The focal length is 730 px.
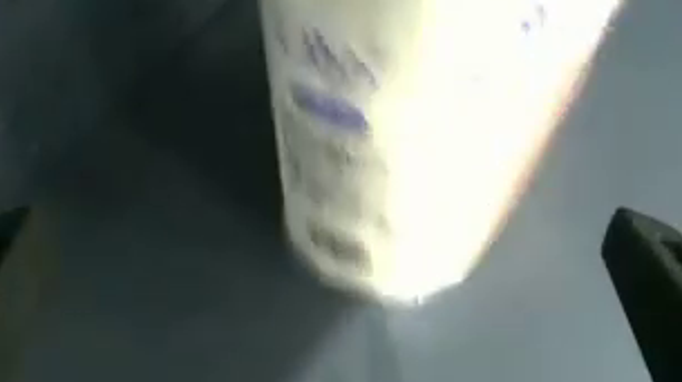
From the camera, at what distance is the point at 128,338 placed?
0.929ft

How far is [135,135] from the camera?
0.334 m

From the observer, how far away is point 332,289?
29.7 cm

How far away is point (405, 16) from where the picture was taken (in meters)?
0.164

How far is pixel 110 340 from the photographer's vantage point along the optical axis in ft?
0.927

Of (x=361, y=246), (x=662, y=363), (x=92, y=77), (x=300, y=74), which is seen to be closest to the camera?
(x=662, y=363)

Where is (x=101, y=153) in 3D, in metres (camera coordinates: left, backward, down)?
(0.108, -0.328, -0.017)

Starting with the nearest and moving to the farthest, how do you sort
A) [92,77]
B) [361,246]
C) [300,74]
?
[300,74] < [361,246] < [92,77]

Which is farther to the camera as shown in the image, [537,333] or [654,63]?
[654,63]

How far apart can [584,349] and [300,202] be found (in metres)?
0.121

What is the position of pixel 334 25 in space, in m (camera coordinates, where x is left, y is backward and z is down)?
(0.002, -0.170, -0.036)

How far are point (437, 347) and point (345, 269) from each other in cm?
4.6

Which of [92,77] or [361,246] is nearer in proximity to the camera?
[361,246]

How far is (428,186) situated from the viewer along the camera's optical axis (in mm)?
227

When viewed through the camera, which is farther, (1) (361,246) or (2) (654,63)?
(2) (654,63)

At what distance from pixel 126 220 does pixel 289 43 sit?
0.511 feet

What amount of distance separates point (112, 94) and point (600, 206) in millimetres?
219

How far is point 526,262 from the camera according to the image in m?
0.304

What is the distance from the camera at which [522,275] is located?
0.300 meters

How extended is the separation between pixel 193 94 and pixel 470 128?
17.4cm

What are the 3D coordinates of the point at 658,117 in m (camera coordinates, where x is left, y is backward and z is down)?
(-0.138, -0.345, -0.031)

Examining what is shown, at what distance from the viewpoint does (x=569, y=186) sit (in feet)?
1.064

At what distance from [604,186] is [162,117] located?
195 millimetres
